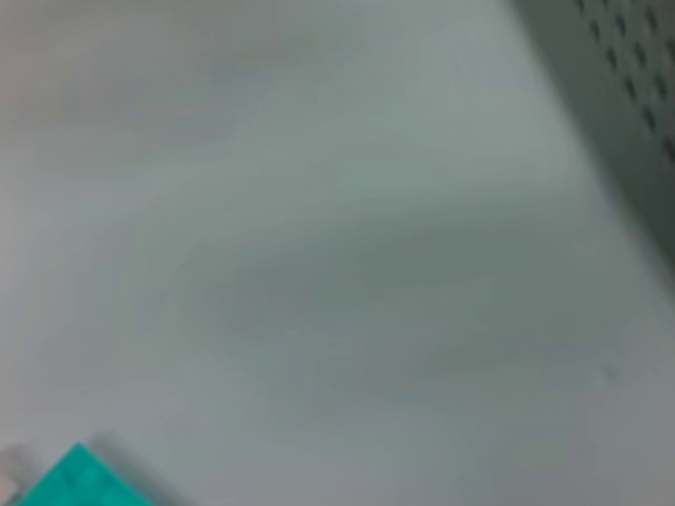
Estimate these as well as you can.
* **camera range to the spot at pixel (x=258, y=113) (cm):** 27.5
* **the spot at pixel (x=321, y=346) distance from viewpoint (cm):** 23.1
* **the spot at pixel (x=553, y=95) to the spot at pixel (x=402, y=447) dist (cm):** 11.3
